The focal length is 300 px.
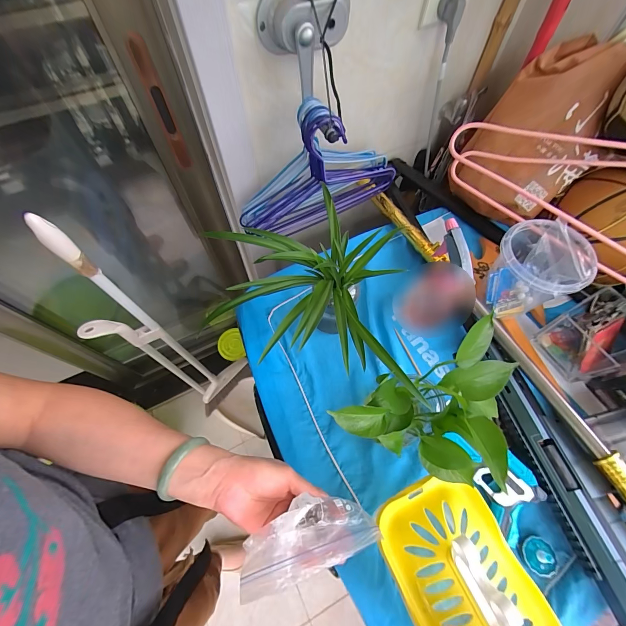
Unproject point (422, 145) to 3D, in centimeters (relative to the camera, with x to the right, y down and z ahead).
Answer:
(26.3, -40.2, 73.0)

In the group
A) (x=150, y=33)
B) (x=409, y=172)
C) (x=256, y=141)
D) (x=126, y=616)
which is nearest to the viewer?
(x=126, y=616)

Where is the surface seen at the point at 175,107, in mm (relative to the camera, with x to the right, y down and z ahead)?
(-240, -358, 531)

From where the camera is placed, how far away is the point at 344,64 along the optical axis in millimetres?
486

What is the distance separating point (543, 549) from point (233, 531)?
1.004 meters

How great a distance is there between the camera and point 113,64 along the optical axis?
0.448 m

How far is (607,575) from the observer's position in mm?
347

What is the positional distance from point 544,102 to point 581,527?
0.632m

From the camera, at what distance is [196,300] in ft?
4.087

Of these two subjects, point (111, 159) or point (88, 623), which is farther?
point (111, 159)

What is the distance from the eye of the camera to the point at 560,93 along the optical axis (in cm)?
49.9

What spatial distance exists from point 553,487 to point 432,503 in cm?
19.3

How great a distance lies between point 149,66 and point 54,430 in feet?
1.670

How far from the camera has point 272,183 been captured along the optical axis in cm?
56.3

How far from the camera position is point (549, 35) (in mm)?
490

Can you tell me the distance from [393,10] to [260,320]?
51.2 cm

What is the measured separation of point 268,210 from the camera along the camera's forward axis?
590mm

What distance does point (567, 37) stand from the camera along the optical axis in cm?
49.5

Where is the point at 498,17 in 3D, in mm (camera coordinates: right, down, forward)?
(333, -532, 548)

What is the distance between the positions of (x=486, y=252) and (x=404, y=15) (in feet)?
1.371

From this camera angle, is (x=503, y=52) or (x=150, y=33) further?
(x=503, y=52)

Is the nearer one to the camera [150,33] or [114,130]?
[150,33]

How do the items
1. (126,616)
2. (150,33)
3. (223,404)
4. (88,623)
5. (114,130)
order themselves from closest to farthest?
(88,623)
(126,616)
(150,33)
(223,404)
(114,130)
